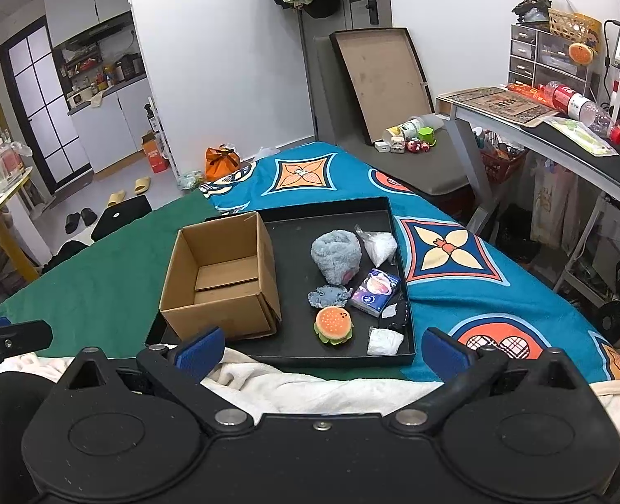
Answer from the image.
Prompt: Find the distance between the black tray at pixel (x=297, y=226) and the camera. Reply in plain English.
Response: 0.586m, roughly.

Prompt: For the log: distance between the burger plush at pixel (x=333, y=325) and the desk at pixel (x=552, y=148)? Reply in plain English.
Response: 0.399m or so.

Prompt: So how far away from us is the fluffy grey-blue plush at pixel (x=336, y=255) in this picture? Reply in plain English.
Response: Its depth is about 0.436m.

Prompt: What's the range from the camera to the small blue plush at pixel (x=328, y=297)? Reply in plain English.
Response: Roughly 0.428m from the viewpoint.

